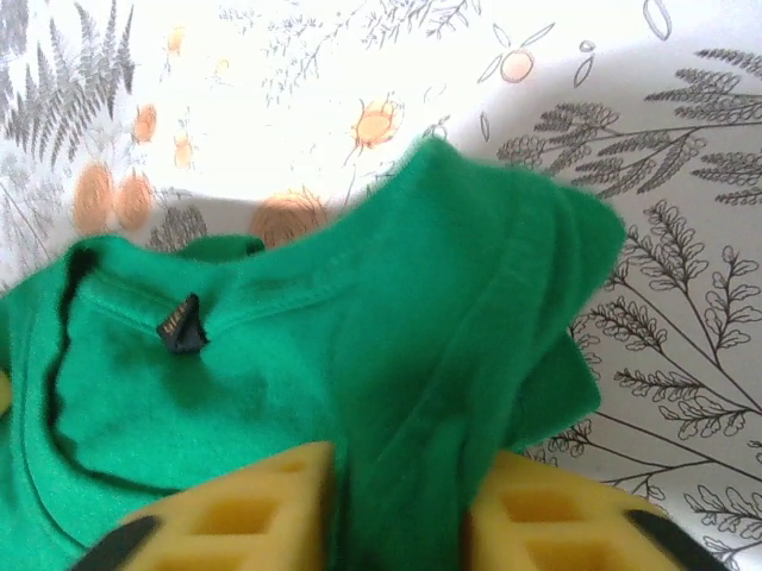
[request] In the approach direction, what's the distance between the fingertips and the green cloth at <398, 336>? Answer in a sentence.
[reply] Ignoring sideways offset, the green cloth at <398, 336> is ahead of the fingertips along the approach axis by 0.3 in.
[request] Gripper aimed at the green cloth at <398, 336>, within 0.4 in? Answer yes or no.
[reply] no
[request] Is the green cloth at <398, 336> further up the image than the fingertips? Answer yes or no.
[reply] Yes.
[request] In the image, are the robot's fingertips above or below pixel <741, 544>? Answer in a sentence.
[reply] The robot's fingertips appear above pixel <741, 544> in the image.
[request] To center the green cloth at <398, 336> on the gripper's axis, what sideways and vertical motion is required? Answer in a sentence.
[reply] Aligning the claw with the green cloth at <398, 336> in the gripper frame takes 0.1 in to the right and 1.0 in up.
